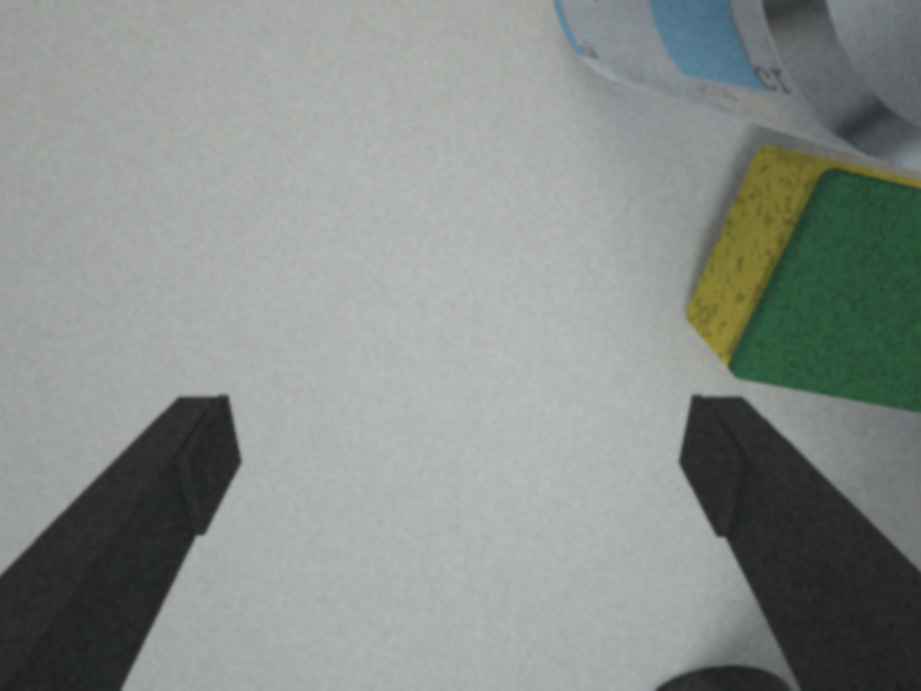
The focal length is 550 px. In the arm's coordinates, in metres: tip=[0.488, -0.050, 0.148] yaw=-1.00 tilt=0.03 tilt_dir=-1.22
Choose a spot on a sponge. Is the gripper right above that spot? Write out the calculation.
Sponge: pixel (860, 288)
Where the gripper would land: (450, 239)
Gap right in the image ≈ 0.118 m
Gap up in the image ≈ -0.002 m
Image right, in the arm's axes = (cos(yaw), sin(yaw)) = (cos(-1.00), sin(-1.00)) = (0.540, -0.841)
Image up, in the arm's axes = (-sin(yaw), cos(yaw)) = (0.841, 0.540)
Move = gap right * image right + gap up * image up = 0.118 * (0.540, -0.841) + (-0.002) * (0.841, 0.540) = (0.062, -0.100) m
New position = tip + move = (0.488, -0.050) + (0.062, -0.100) = (0.550, -0.150) m
Distance to move = sqrt(0.062^2 + (-0.100)^2) = 0.118 m
Lined up (within 0.02 m)? 0.118 >= 0.02, so no
